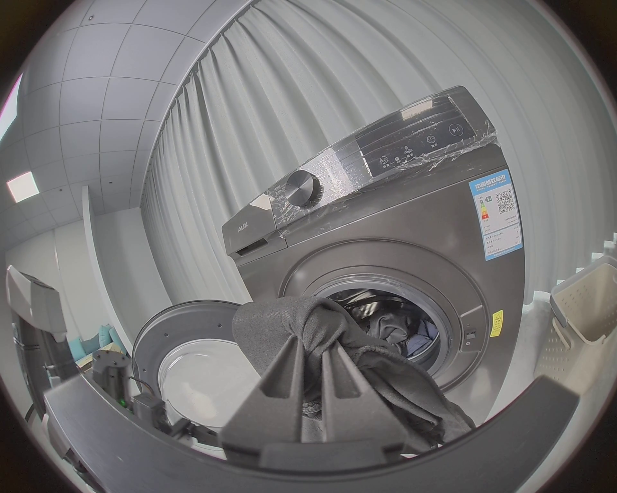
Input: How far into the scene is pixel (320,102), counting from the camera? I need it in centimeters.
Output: 68.0 centimeters
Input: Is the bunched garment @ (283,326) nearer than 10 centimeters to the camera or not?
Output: Yep
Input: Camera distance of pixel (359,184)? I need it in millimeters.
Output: 222 millimeters
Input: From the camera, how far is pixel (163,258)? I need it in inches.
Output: 93.4 inches
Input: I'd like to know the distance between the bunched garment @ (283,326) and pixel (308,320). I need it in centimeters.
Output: 1.6 centimeters
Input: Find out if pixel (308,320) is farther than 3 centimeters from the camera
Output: Yep
